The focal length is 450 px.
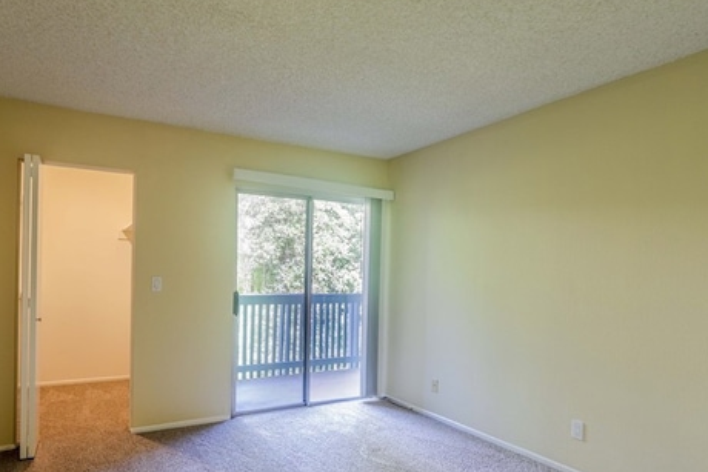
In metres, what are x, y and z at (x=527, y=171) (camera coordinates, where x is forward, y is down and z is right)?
(3.26, -0.44, 1.19)

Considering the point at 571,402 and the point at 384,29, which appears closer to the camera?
the point at 384,29

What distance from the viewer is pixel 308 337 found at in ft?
13.7

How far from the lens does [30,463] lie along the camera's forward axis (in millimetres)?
2672

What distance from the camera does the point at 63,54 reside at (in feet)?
7.86

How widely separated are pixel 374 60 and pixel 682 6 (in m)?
1.34

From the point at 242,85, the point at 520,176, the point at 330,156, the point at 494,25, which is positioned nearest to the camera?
the point at 494,25

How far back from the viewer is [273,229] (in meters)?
4.07

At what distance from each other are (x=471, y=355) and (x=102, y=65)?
3128 mm

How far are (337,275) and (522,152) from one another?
6.45 ft

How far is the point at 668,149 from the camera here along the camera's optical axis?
2.53m

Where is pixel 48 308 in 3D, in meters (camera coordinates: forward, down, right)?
(4.54, 0.76, -3.18)

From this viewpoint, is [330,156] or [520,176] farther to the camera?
[330,156]

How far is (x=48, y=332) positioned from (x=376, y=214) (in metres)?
3.60

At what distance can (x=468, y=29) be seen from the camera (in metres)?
2.20

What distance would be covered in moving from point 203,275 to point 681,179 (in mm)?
3194

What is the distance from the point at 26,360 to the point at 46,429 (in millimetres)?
913

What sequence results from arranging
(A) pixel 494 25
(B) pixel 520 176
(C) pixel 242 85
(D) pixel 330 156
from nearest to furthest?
(A) pixel 494 25, (C) pixel 242 85, (B) pixel 520 176, (D) pixel 330 156

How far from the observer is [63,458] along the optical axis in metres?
2.76

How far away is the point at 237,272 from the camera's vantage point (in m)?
3.88

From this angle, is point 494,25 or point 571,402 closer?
point 494,25

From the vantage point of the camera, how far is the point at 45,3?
76.8 inches

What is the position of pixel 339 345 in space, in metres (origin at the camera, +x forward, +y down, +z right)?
(4.38, 1.08, -0.15)
